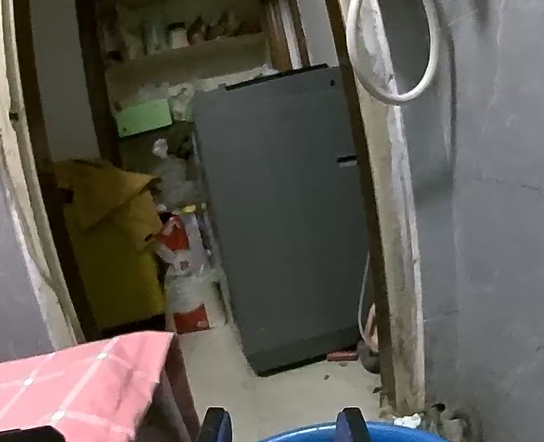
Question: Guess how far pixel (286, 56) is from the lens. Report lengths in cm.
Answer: 188.0 cm

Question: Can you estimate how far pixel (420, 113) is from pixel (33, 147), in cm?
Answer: 76.5 cm

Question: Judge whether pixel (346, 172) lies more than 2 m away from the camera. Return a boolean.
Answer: false

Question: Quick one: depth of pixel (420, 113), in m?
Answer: 0.765 m

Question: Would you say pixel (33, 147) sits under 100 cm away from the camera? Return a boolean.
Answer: true

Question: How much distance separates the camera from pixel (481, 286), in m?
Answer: 0.729 m

